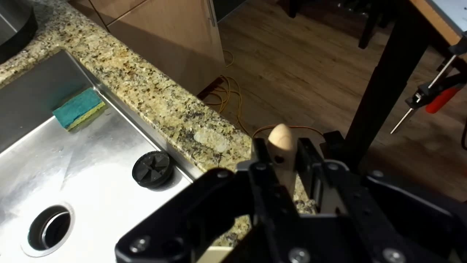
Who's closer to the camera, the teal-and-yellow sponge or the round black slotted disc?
the round black slotted disc
